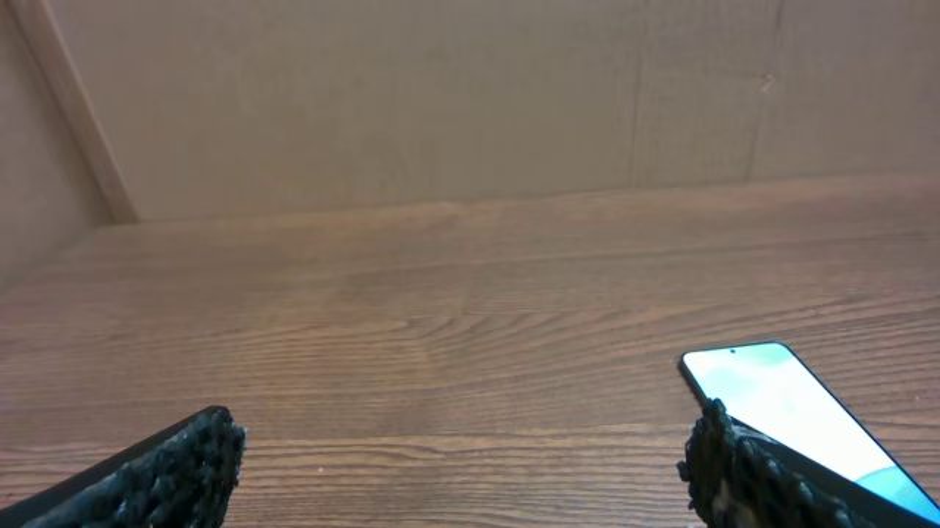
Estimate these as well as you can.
Figure out the distance from the fingertips to the phone.
[A] 71 millimetres
[B] 141 millimetres
[C] 277 millimetres
[D] 36 millimetres
C
